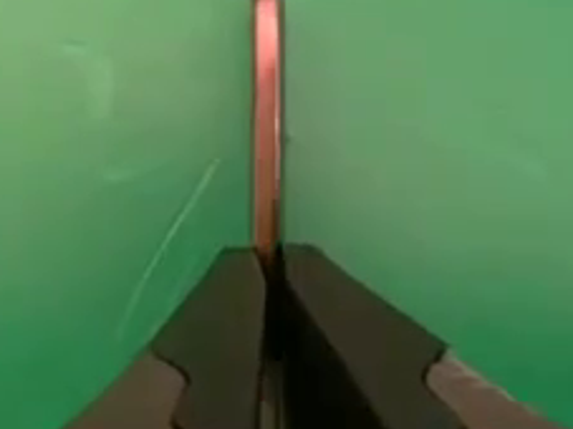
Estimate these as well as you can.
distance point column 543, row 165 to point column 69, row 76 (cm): 7.4
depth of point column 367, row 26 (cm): 12.7
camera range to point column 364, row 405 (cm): 6.9
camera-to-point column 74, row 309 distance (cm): 12.1
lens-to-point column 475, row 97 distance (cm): 13.0
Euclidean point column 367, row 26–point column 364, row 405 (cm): 7.4
